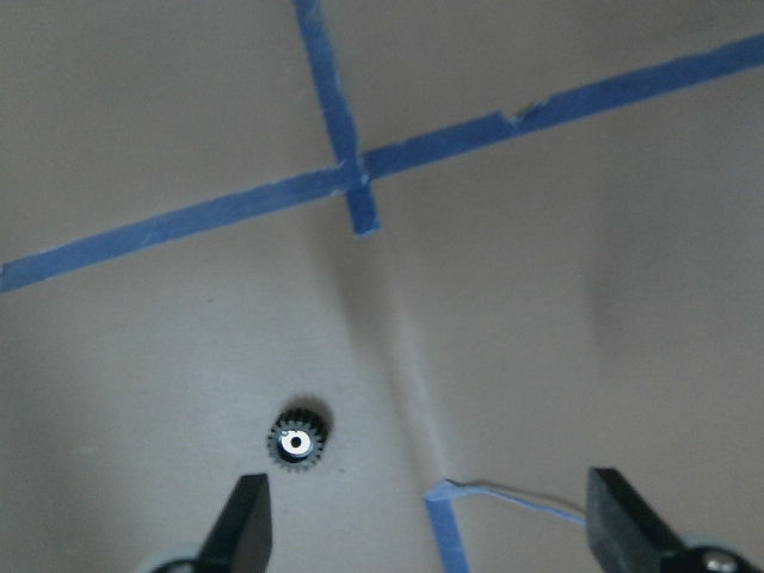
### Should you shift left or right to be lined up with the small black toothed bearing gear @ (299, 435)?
left

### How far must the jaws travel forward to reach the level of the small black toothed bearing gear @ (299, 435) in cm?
5.1

